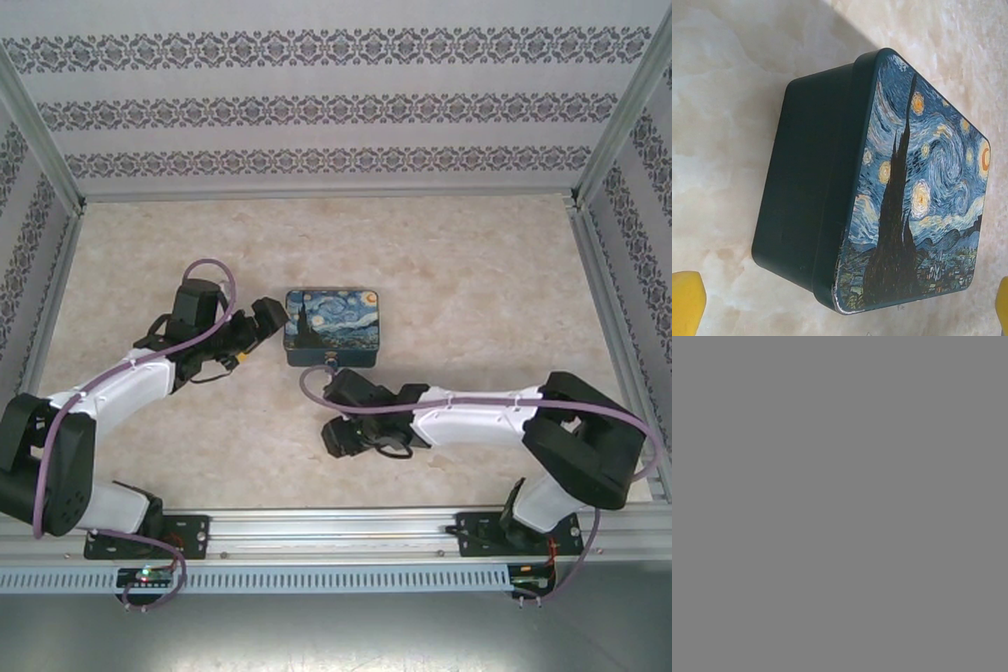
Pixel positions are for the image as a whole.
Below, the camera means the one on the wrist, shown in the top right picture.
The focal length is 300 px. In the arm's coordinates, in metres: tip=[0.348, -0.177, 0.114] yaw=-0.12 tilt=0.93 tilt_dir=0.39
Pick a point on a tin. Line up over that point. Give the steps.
Tin: at (913, 187)
Where the gripper would land: (710, 237)
Gap right in the picture ~ 0.080 m
Gap up in the picture ~ 0.027 m
Picture right, in the arm's axes = (cos(yaw), sin(yaw)) = (cos(-0.12), sin(-0.12)) = (0.993, -0.120)
Picture up, in the arm's axes = (-sin(yaw), cos(yaw)) = (0.120, 0.993)
Move = gap right * picture right + gap up * picture up = 0.080 * (0.993, -0.120) + 0.027 * (0.120, 0.993) = (0.083, 0.017) m
Target = tip + move = (0.348, -0.177) + (0.083, 0.017) = (0.431, -0.160) m
Length of the move = sqrt(0.083**2 + 0.017**2) = 0.085 m
Already lined up (within 0.02 m)? 0.085 >= 0.02, so no
